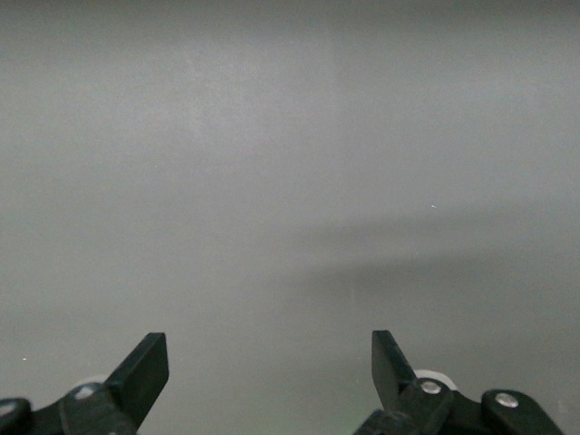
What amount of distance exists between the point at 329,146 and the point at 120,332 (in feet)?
1.517

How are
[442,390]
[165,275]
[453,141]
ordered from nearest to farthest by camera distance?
[442,390]
[453,141]
[165,275]

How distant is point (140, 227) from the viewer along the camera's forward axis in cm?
55.5

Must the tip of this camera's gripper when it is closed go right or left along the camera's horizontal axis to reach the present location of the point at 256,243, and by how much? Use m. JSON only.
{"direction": "left", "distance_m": 0.047}

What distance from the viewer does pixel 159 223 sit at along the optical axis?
0.554 meters

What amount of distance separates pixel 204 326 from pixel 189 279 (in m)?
0.086

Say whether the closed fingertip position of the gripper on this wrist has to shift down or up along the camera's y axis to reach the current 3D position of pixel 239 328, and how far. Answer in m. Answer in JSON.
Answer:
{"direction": "down", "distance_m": 0.118}

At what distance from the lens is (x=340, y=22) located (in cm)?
49.8

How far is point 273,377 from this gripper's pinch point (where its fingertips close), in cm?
49.1

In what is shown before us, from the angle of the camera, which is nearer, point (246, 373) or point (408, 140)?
point (408, 140)

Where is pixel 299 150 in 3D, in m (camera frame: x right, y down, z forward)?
(0.010, -0.107, 0.533)

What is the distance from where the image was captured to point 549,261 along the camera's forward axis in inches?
22.41

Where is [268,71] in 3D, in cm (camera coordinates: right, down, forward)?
(-3.5, -21.9, 51.1)

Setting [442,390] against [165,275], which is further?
[165,275]

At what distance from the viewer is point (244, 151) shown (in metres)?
0.533

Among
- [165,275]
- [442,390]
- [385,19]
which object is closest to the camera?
[442,390]

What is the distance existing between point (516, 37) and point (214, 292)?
0.596m

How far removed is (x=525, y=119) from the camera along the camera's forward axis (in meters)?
0.525

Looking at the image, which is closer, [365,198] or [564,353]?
[365,198]

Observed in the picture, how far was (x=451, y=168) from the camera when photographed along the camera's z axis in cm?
53.9

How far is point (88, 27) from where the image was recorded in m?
0.498

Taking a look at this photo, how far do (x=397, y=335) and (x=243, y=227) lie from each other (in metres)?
0.317

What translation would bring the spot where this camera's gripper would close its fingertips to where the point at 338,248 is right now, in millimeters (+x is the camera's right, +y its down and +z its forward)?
(83, -19, 399)

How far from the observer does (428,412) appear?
0.094 meters

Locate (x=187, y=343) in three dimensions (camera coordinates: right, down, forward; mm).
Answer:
(-180, 208, 595)

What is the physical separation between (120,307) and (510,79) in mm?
708

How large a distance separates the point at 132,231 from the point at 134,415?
48.0cm
